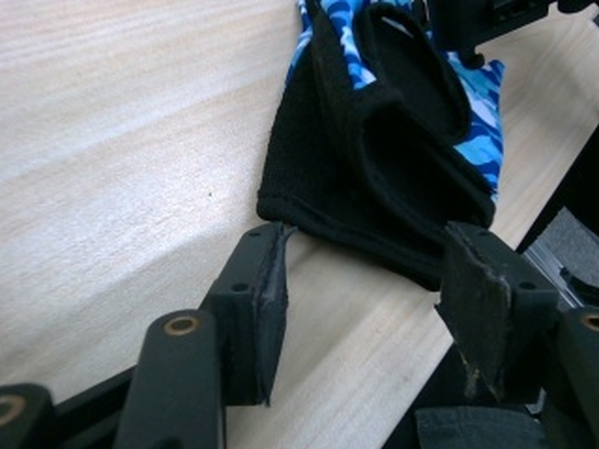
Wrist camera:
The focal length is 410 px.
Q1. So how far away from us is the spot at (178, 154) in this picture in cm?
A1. 12.0

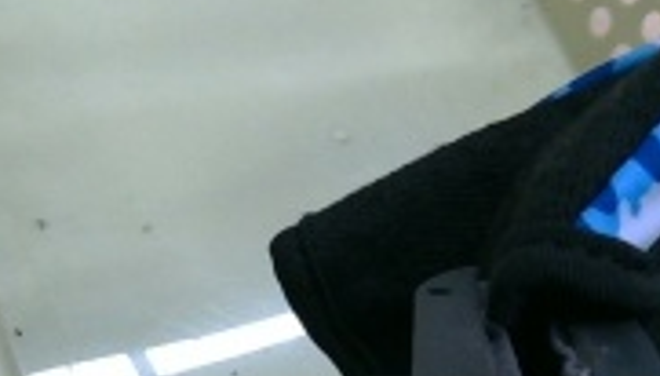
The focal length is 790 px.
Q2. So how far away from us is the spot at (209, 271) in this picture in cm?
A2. 19.5

